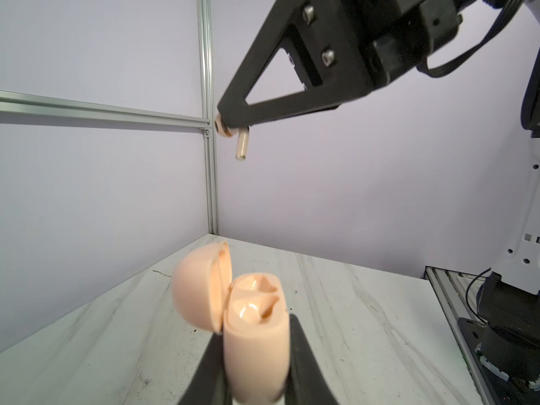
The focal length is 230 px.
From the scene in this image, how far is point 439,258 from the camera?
2.201 feet

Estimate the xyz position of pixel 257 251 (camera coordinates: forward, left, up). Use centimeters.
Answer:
(74.4, 4.5, -15.1)

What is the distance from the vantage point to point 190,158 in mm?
772

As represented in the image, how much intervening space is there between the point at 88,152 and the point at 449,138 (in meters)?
0.86

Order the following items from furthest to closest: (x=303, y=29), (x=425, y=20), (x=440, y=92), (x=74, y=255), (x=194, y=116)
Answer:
1. (x=194, y=116)
2. (x=440, y=92)
3. (x=74, y=255)
4. (x=303, y=29)
5. (x=425, y=20)

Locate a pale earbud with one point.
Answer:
(241, 146)

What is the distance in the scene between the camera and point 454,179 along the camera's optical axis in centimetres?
61.4

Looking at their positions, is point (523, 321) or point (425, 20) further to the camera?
point (523, 321)

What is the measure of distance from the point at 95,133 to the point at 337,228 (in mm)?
703

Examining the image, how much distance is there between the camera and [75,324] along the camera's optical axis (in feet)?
1.40

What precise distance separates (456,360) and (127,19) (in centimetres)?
92.4

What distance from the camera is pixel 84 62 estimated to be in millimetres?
446

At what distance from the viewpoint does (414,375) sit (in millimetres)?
365

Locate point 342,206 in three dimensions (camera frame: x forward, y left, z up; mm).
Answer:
(736, -227, -10)

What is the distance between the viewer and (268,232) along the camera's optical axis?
0.86 meters

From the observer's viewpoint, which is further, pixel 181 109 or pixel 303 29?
pixel 181 109

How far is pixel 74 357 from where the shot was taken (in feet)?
1.19

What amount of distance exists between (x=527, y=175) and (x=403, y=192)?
0.824 feet
